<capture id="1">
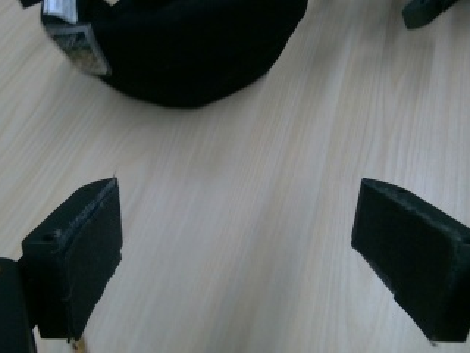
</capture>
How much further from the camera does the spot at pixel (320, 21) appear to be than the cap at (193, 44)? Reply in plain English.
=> The spot at pixel (320, 21) is 0.10 meters farther back.
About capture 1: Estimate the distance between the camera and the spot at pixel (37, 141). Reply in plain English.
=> Somewhere near 0.25 meters.
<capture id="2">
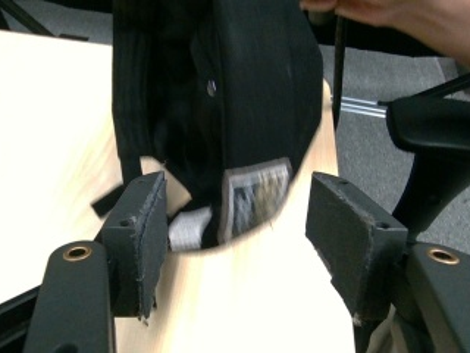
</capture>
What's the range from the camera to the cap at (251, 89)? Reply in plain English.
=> The depth is 0.12 meters.
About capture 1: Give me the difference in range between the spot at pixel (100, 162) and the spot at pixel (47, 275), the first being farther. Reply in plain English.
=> My estimate is 0.17 meters.
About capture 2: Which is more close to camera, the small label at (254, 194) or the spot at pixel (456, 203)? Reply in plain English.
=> The small label at (254, 194) is the nearer one.
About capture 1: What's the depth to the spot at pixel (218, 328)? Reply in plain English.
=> Roughly 0.18 meters from the viewpoint.
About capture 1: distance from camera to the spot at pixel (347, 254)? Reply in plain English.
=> Somewhere near 0.20 meters.
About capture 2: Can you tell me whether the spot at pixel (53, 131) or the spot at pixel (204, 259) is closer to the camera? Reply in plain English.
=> That would be the spot at pixel (204, 259).
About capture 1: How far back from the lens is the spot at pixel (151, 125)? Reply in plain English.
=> 0.25 meters from the camera.
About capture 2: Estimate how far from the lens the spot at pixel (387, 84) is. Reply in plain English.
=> 1.63 meters, roughly.
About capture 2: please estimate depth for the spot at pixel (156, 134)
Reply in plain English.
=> 0.27 meters or so.
